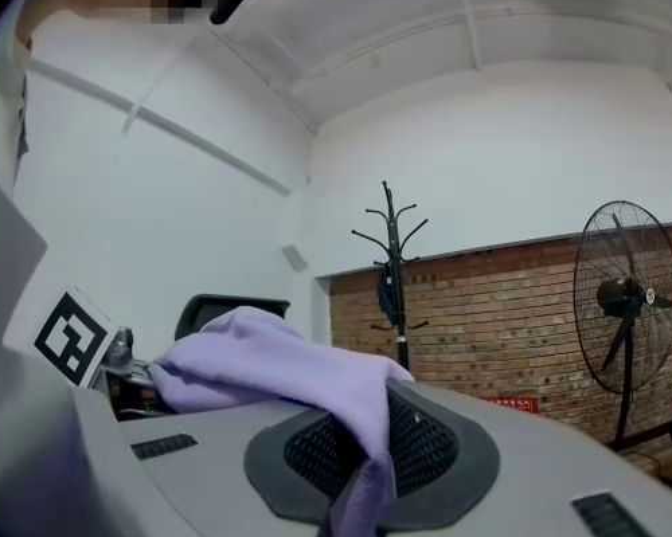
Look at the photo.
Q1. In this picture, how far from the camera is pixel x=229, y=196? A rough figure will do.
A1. In camera coordinates, pixel x=229, y=196 has a depth of 1.3 meters.

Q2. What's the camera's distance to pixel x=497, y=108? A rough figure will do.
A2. Measured from the camera, pixel x=497, y=108 is 0.9 meters away.

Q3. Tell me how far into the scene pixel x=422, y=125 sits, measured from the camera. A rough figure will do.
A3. The distance from the camera to pixel x=422, y=125 is 1.3 meters.

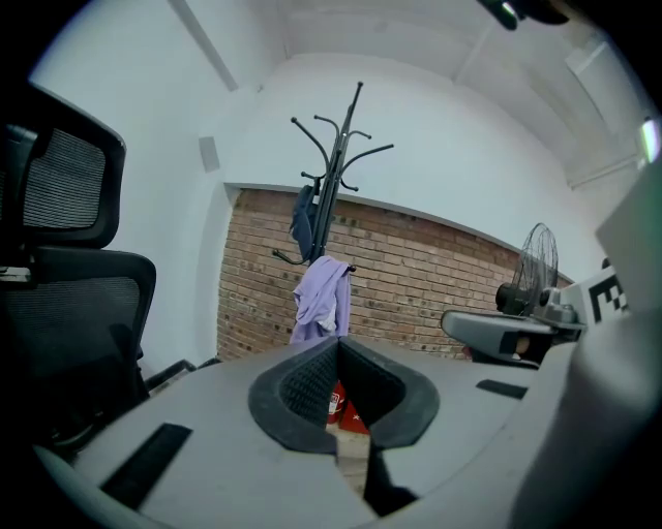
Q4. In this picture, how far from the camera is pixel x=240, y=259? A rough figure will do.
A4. In camera coordinates, pixel x=240, y=259 has a depth of 1.0 meters.

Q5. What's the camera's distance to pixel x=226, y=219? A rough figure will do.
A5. Measured from the camera, pixel x=226, y=219 is 0.9 meters away.

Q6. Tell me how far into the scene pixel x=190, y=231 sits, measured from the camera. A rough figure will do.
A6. The distance from the camera to pixel x=190, y=231 is 0.8 meters.

